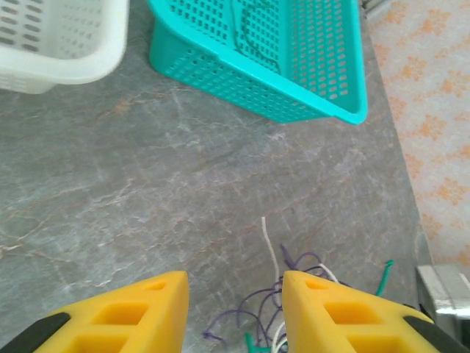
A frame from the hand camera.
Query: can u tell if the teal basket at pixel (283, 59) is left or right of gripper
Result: right
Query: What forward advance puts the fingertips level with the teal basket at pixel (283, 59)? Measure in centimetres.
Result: 39.3cm
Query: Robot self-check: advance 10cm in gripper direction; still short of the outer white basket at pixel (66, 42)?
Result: yes
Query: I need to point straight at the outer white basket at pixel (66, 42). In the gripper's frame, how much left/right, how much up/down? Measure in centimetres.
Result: 13.7cm to the left and 6.9cm up
